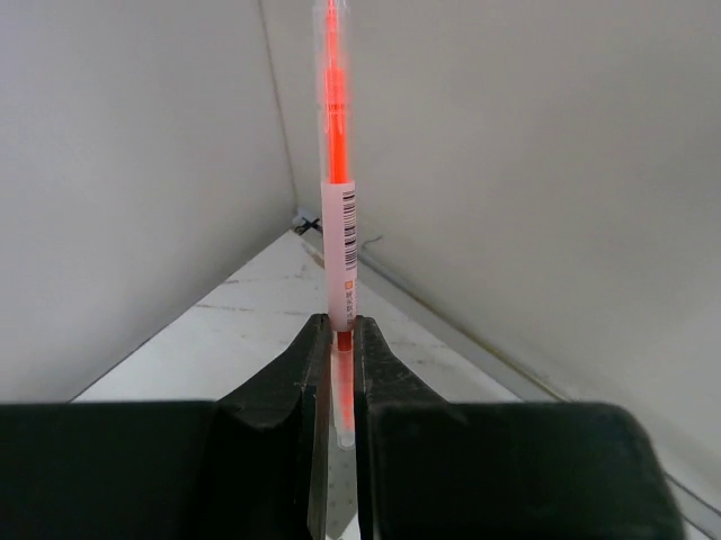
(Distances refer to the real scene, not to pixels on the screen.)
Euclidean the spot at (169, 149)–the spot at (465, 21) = 24.6 centimetres
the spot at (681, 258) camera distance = 24.3 centimetres
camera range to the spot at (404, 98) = 30.8 centimetres
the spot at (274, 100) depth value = 41.5 centimetres
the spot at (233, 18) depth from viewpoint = 33.8 centimetres
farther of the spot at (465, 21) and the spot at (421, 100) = The spot at (421, 100)
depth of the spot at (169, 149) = 35.6 centimetres
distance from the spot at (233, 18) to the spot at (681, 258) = 34.9 centimetres
